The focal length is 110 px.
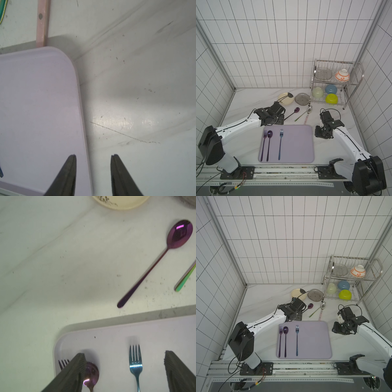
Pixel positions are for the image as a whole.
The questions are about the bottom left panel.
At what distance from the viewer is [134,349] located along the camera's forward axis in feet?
0.645

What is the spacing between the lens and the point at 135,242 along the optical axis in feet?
0.685

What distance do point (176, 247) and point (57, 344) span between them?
0.947ft

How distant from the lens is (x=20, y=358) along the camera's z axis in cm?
23.3

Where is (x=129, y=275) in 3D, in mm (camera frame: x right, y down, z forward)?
(62, -33, 208)

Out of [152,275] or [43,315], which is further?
[43,315]

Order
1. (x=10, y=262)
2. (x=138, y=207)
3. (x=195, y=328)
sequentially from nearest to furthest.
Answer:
(x=195, y=328), (x=138, y=207), (x=10, y=262)

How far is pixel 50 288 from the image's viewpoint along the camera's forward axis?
9.10 inches

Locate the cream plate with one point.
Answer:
[124, 201]

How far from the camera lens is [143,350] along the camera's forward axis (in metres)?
0.193

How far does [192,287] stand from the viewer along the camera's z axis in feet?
0.614

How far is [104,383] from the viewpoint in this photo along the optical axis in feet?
0.666

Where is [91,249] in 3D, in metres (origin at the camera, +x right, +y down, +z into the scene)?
(-0.011, -0.083, 0.222)

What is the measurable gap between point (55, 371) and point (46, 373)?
0.019 meters

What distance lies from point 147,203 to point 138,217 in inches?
1.36

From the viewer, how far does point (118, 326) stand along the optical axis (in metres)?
0.204

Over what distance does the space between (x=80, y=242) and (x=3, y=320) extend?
20.1 centimetres

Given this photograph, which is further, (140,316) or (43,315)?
(43,315)
